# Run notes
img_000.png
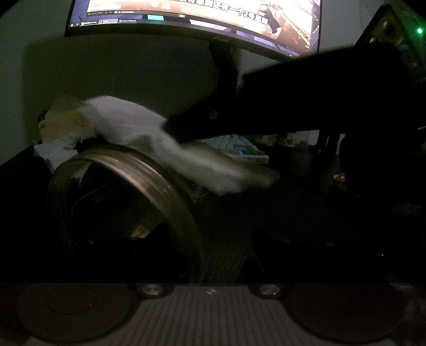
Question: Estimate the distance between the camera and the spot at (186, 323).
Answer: 4.5 cm

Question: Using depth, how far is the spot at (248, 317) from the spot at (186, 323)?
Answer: 1.8 cm

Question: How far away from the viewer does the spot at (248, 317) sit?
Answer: 4.8 cm

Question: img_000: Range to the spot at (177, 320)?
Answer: 4.6 cm

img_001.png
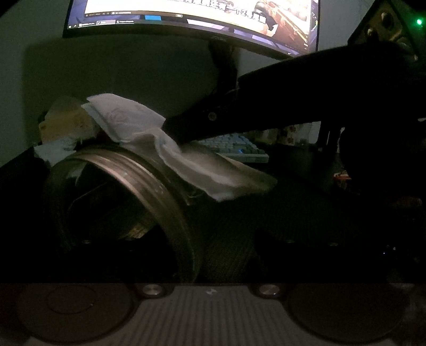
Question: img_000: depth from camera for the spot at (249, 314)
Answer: 4.8 cm

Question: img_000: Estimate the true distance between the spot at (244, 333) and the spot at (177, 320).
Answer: 1.8 cm

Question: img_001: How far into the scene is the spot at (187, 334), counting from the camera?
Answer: 4.1 cm

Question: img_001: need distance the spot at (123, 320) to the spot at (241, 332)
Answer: 3.3 cm

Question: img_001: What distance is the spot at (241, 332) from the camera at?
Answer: 4.2 cm

